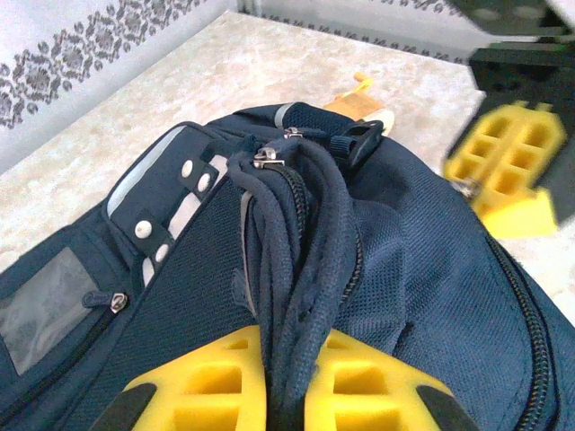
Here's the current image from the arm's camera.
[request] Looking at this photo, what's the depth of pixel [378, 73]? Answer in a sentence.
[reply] Pixel [378, 73] lies at roughly 55.9 cm from the camera.
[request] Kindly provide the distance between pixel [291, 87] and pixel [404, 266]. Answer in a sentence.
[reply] A string stretched from pixel [291, 87] to pixel [404, 266] would measure 49.1 cm.
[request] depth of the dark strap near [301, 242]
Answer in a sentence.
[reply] Relative to the camera, the dark strap near [301, 242] sits at a depth of 9.1 cm.
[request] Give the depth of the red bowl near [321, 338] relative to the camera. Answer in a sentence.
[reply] I can't spot any red bowl.
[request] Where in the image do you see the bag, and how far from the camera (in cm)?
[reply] [422, 251], 11.6 cm
